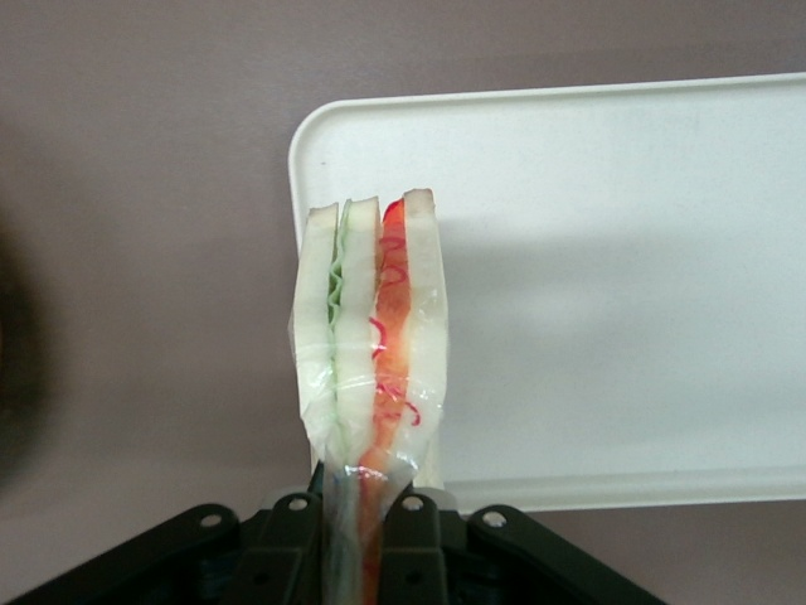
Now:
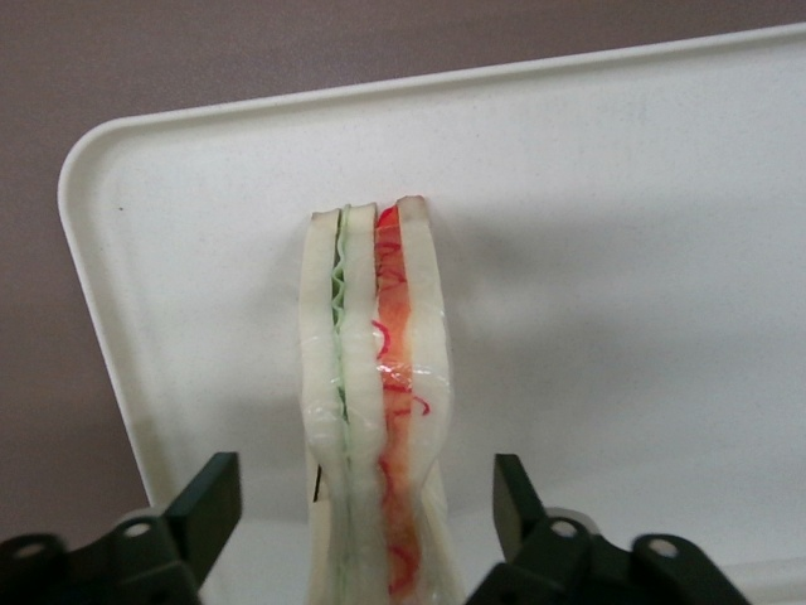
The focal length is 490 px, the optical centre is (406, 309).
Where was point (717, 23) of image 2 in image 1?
[753, 66]
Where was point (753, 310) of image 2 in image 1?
[761, 273]
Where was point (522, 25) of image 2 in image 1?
[619, 58]
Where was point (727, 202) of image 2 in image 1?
[749, 193]
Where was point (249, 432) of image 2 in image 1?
hidden
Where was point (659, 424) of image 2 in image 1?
[685, 353]
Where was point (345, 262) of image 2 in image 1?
moved
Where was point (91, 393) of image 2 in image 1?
[276, 297]
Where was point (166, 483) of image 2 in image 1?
hidden
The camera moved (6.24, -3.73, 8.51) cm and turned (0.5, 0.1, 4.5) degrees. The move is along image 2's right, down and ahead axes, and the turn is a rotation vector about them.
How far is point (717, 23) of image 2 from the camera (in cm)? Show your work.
Same point in image 1: (753, 66)
Lens distortion: small
With the camera's turn undone = (753, 66) rotated by (-0.5, -0.1, -4.5) degrees = (730, 45)
Parallax in y = 45 − 23 = 22 px
Pixels from centre = 45 − 309 = -264 px
Depth = (focal length × move down − pixels from centre × move ahead) ÷ parallax = (490 × (-3.73) − (-264) × 8.51) ÷ 22 = (-1827.7 − (-2246.64)) ÷ 22 = 418.94 ÷ 22 = 19.0 cm
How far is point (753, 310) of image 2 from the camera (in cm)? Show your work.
Same point in image 1: (761, 273)
Lens distortion: small
With the camera's turn undone = (761, 273) rotated by (-0.5, -0.1, -4.5) degrees = (756, 250)
Parallax in y = 250 − 310 = -60 px
Pixels from centre = 250 − 309 = -59 px
Depth = (focal length × move down − pixels from centre × move ahead) ÷ parallax = (490 × (-3.73) − (-59) × 8.51) ÷ (-60) = (-1827.7 − (-502.09)) ÷ (-60) = -1325.61 ÷ (-60) = 22.1 cm
